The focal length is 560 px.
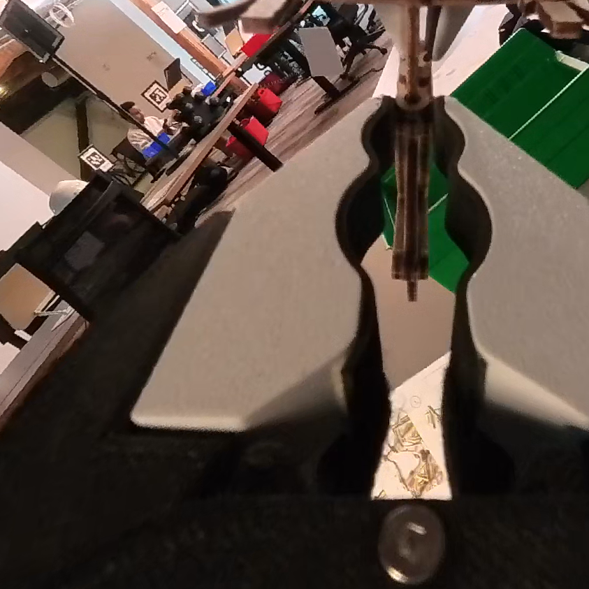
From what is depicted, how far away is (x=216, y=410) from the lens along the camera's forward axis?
73 millimetres

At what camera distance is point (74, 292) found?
2.187 m

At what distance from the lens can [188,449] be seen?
0.071 m

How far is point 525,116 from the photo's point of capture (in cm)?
66.2

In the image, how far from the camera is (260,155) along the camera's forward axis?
153.94 inches

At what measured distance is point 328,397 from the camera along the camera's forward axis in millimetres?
73

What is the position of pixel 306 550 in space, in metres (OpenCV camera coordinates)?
(0.002, 0.021, 0.057)

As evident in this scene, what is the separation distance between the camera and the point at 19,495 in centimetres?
7.1

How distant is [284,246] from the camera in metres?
0.091

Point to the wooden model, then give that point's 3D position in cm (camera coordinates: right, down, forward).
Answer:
[413, 70], at (2.7, -5.2, 12.1)

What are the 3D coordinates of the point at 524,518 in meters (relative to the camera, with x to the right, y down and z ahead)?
(0.022, 0.020, 0.055)
